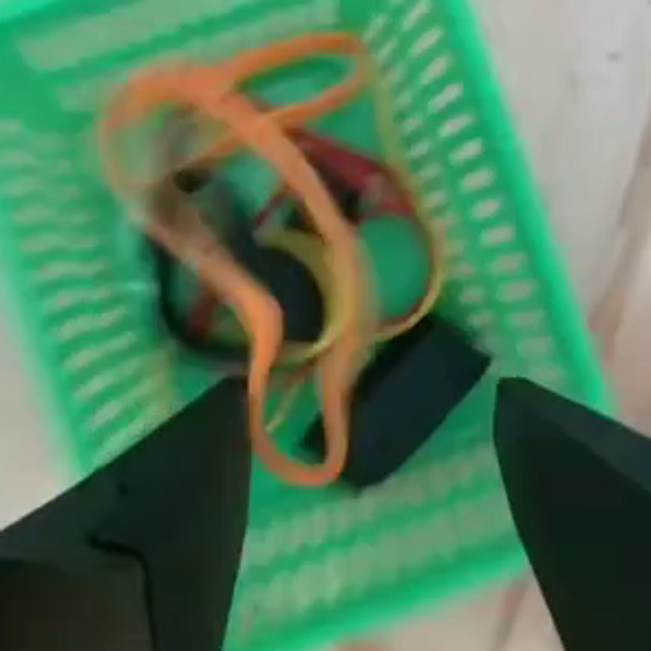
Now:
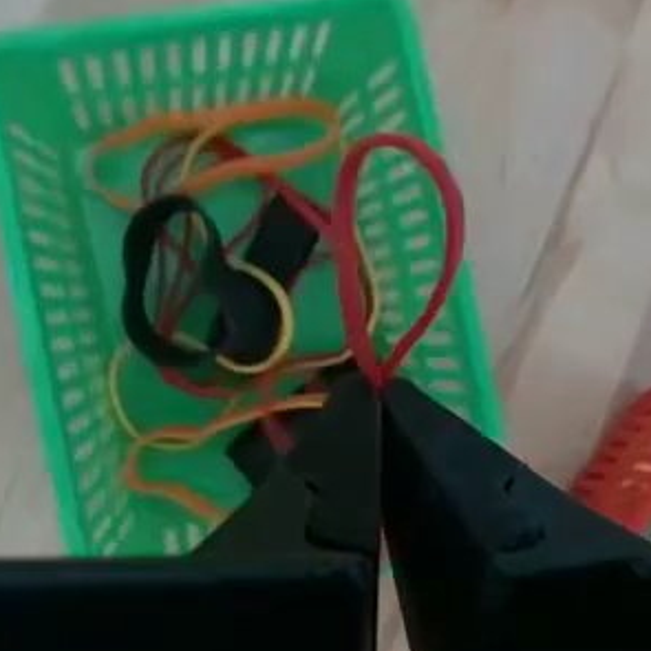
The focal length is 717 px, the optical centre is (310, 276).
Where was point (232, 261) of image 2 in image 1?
[261, 239]
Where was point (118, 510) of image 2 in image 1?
hidden
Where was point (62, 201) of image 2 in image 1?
[70, 193]
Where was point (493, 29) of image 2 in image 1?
out of view
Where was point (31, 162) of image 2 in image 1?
[16, 159]
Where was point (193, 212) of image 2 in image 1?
[207, 192]
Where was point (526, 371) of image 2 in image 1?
[632, 310]
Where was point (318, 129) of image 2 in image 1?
[345, 64]
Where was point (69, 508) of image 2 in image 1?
hidden
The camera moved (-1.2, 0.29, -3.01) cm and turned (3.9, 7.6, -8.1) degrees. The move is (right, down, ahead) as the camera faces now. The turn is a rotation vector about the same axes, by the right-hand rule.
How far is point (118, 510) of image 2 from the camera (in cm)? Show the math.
In image 1: hidden, so can't triangulate
Depth: about 20.9 cm
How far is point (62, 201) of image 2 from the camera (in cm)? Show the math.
In image 1: (70, 193)
Lens distortion: small
Corrected for the turn = (70, 193) rotated by (-3.9, -7.6, 8.1) degrees = (-27, 198)
Disparity in x = -27 - 62 = -89 px
Pixels from centre = -27 - 310 = -337 px
Depth = (focal length * move right - pixels from centre * move ahead) / disparity = (717 * (-1.2) - (-337) * (-3.01)) / (-89) = (-860.4 - 1014.37) / (-89) = -1874.77 / (-89) = 21.1 cm
